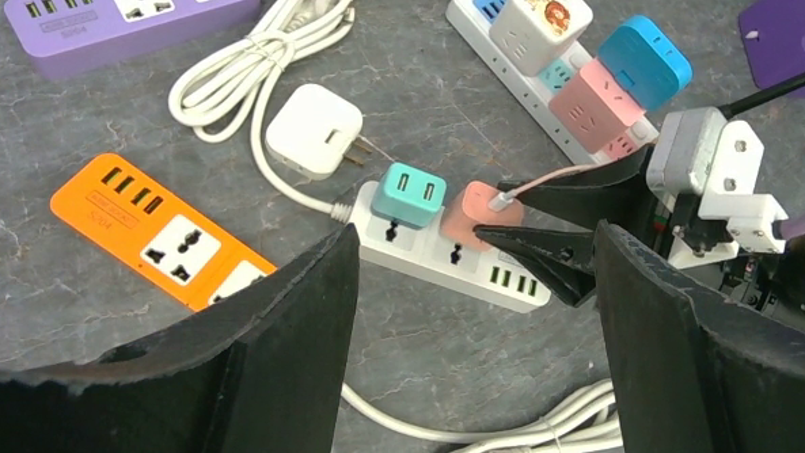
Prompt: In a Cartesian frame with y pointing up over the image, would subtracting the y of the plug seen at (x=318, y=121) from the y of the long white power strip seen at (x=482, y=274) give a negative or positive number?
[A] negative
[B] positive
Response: [A]

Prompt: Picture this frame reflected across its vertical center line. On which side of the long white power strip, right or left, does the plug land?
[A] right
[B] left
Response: [A]

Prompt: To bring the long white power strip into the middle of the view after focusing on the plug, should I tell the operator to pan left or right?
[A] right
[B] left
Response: [A]

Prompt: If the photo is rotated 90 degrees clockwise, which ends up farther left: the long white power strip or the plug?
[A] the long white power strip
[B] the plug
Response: [A]

